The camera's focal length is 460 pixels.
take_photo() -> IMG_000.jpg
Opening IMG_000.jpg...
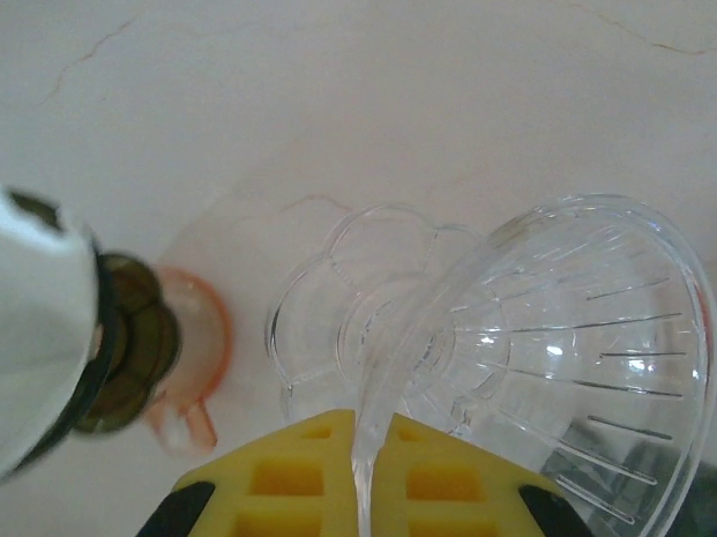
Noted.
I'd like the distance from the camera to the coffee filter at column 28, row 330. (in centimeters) ~14.4cm
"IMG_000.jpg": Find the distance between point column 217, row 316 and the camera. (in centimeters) ~31.3cm
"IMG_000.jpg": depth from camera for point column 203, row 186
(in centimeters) ~33.6cm
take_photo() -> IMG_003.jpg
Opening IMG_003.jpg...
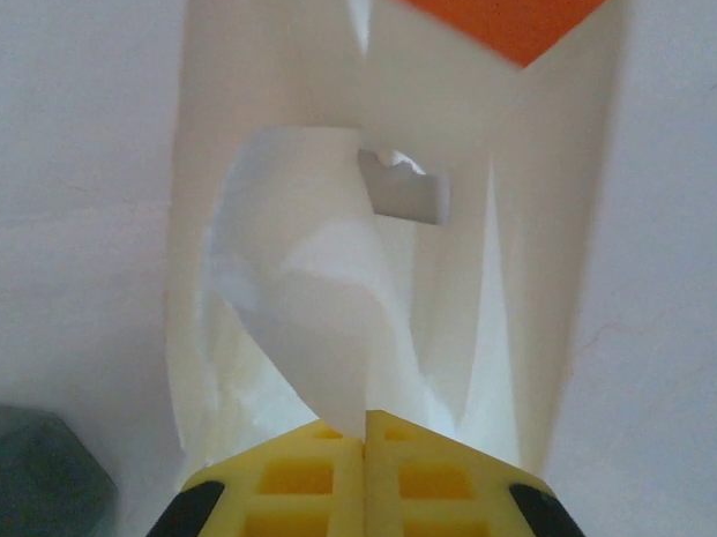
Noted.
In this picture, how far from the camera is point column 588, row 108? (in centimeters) ~20.0cm
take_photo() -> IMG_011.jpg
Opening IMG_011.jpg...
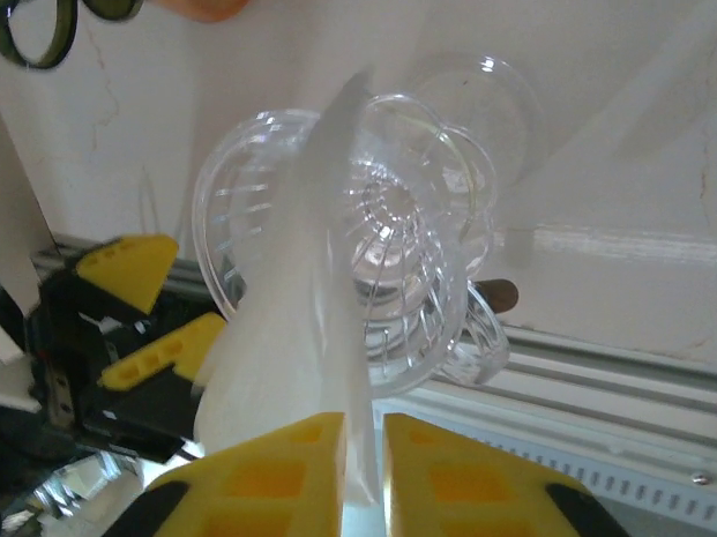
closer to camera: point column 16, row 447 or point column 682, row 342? Point column 16, row 447
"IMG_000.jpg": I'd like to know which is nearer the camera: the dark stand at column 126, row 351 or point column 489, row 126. The dark stand at column 126, row 351
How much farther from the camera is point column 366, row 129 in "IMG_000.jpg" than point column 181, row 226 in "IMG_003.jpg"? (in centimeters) 17.1cm
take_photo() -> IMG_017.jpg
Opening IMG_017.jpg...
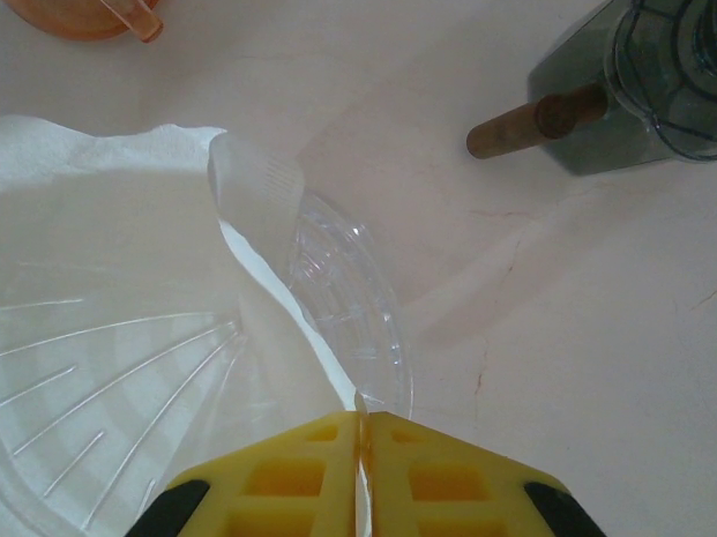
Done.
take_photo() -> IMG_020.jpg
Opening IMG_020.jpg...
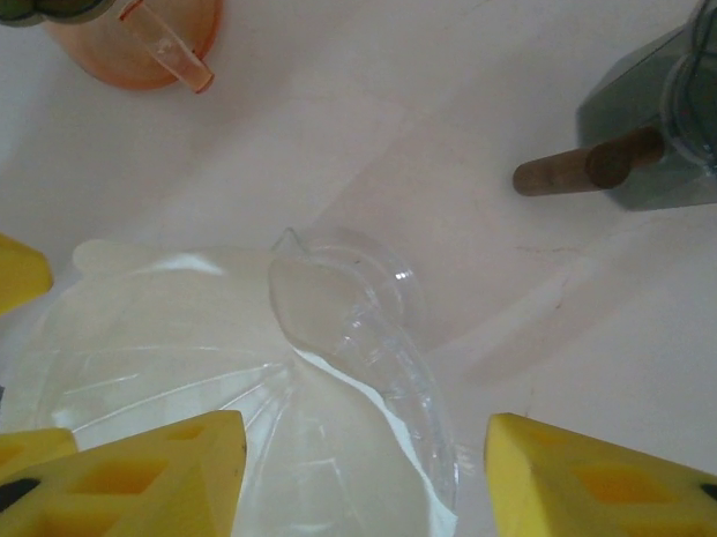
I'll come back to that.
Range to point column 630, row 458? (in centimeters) ~7.0cm
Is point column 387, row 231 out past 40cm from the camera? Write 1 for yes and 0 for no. 0
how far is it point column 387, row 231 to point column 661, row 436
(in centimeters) ~21.5cm
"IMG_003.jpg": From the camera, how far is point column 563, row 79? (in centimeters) ~19.9cm
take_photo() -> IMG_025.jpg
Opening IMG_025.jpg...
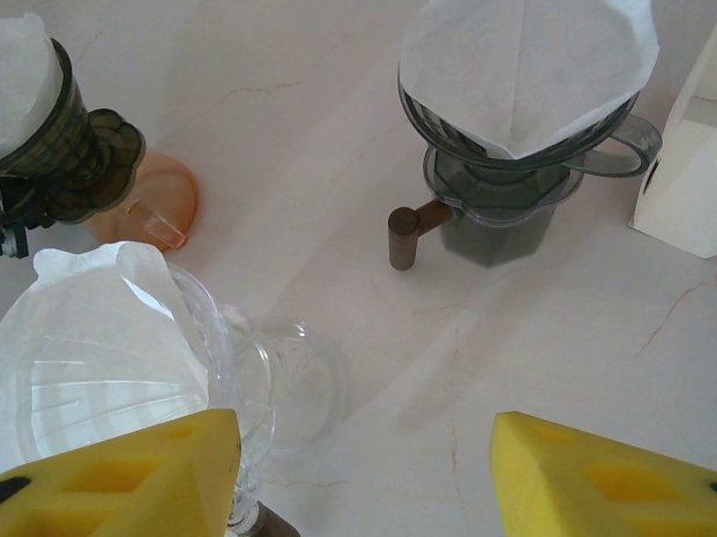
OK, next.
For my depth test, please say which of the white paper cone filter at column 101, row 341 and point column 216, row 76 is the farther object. Point column 216, row 76
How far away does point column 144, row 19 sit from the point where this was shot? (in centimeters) ~51.6cm
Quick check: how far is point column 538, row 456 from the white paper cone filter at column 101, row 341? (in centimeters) ~20.4cm
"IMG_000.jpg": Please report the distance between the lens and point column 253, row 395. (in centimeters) ~30.9cm
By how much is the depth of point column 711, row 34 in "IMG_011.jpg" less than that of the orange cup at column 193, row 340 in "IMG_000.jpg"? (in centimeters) 9.1cm
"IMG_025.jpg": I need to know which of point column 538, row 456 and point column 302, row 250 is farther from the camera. Point column 302, row 250
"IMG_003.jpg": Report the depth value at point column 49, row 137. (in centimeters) ~16.5cm
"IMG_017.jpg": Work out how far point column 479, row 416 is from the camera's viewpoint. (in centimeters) ~29.6cm
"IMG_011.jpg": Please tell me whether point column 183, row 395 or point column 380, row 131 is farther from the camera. Point column 380, row 131
